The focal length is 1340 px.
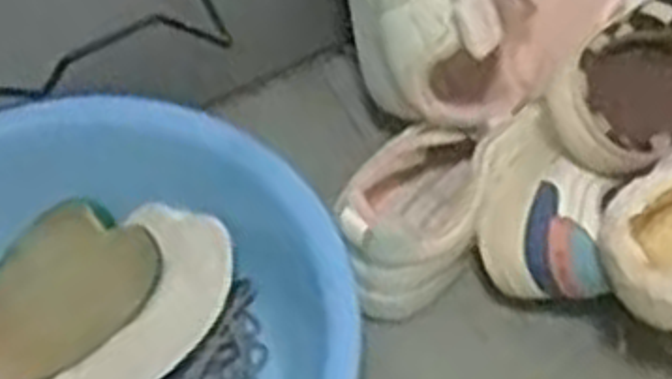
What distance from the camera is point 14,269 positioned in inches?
34.68

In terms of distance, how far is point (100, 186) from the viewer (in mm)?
877

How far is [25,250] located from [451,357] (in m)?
0.281

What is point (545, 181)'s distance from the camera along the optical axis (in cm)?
80.4

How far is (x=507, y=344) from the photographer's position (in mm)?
848

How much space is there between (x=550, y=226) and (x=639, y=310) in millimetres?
76

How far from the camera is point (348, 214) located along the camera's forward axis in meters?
0.786

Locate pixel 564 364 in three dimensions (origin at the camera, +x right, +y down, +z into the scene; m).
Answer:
(0.141, 0.109, 0.831)

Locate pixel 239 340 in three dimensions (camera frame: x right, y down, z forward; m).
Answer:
(-0.060, 0.095, 0.860)

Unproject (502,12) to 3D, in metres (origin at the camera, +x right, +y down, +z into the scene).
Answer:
(0.104, -0.111, 0.829)

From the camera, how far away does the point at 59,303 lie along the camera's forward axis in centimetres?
87.2

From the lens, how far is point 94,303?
86.8 cm

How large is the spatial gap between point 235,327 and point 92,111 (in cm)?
16.2

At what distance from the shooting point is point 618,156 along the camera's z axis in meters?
0.779

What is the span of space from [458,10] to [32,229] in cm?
31.7

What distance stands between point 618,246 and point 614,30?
0.479ft

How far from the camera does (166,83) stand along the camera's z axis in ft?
3.057

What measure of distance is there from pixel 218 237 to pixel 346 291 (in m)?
0.113
